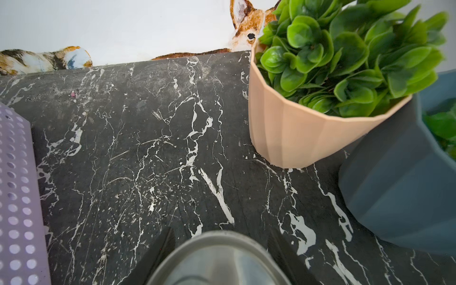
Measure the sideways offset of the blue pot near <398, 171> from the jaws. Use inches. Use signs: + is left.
-5.4
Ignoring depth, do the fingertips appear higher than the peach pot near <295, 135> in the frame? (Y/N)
N
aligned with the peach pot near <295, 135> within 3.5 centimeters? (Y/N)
N
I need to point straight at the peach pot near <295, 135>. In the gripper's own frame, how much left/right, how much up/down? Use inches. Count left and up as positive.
[-2.6, 1.2]
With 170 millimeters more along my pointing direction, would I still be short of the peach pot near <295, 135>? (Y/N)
N
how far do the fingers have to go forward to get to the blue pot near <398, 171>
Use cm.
4.1
